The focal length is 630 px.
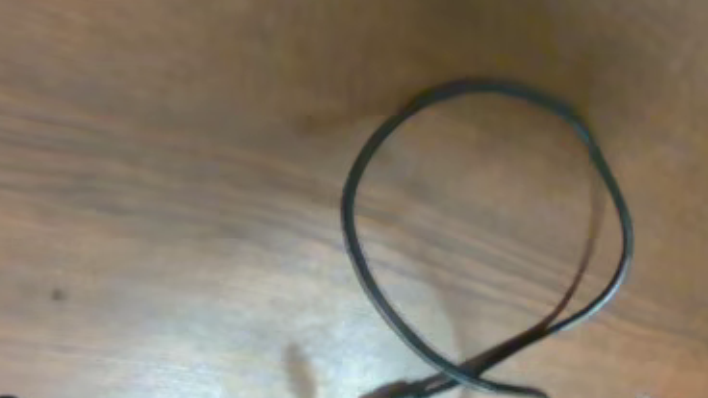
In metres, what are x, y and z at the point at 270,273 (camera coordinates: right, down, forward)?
(-0.040, 0.036, 0.294)

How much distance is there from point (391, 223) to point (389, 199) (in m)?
0.014

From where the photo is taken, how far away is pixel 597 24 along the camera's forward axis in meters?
0.345

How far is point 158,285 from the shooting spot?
0.269m

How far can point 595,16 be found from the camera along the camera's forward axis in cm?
34.3

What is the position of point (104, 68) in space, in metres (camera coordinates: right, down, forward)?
(-0.093, -0.049, 0.232)

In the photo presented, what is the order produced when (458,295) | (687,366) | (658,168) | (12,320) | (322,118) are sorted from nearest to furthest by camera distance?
(12,320) < (322,118) < (458,295) < (658,168) < (687,366)

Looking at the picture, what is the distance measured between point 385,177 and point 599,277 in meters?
0.193

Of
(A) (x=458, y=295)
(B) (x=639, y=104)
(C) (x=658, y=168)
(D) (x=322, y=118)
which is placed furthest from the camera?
(C) (x=658, y=168)

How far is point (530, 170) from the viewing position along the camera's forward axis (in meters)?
0.355

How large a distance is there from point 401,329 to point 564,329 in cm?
13.6

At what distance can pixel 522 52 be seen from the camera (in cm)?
32.6

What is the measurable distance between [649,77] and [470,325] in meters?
0.184

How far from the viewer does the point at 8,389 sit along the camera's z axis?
0.251 m

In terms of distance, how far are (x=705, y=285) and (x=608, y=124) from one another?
20.0 cm

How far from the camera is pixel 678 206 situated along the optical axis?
17.10 inches

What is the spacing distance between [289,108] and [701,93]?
288mm

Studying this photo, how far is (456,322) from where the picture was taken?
1.197ft

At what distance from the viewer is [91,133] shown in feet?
0.777

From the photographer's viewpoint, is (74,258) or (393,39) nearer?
(74,258)

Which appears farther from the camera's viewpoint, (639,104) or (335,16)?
(639,104)

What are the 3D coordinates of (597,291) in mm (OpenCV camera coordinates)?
(164, 62, 421)
